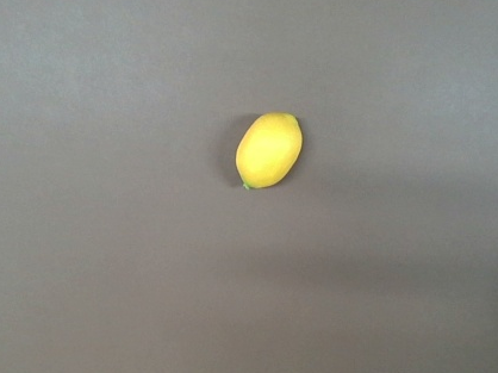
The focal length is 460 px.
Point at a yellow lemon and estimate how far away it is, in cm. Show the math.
Location: (271, 144)
Endpoints: (244, 186), (292, 114)
Span in pixels = sqrt((292 - 244)^2 + (186 - 114)^2) = 87 px
True span ≈ 9.3 cm
Depth = focal length * true span / span in pixels = 460 * 9.3 / 87 = 49.2 cm
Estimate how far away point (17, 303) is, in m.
0.595
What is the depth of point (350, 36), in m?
0.510
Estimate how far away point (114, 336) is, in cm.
60.7
